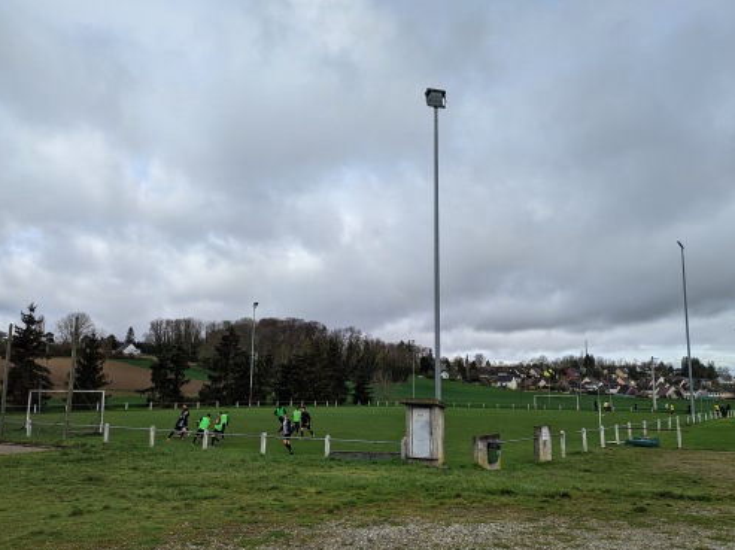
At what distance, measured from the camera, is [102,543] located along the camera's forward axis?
853cm

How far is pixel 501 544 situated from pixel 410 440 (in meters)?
9.87

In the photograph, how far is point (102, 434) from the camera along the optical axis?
94.1 ft

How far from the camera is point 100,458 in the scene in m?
19.9

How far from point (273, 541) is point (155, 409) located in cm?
5540

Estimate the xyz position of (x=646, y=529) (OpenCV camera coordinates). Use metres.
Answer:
(4.04, 3.71, 9.67)

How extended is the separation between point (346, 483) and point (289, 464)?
456 centimetres

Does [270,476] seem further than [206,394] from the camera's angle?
No

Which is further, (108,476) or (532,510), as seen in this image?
(108,476)

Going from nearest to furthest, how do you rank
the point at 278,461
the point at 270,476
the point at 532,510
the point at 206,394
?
1. the point at 532,510
2. the point at 270,476
3. the point at 278,461
4. the point at 206,394

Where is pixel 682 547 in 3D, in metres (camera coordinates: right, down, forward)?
(4.02, 3.49, 8.52)

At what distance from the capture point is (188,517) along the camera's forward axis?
409 inches

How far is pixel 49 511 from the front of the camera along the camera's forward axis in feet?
35.5

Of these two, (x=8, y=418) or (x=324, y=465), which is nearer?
(x=324, y=465)

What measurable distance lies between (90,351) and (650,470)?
61.2 meters

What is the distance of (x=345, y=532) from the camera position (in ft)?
30.2

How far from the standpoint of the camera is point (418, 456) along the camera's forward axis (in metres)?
18.0

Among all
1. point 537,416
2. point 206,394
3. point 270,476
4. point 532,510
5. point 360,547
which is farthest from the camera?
point 206,394

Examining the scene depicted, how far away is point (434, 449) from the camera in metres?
17.9

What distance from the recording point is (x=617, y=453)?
80.5 ft

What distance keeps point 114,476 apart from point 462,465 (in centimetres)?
906

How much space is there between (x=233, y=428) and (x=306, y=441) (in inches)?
398

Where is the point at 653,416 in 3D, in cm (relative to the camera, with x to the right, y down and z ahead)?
(2658, 1320, 6212)
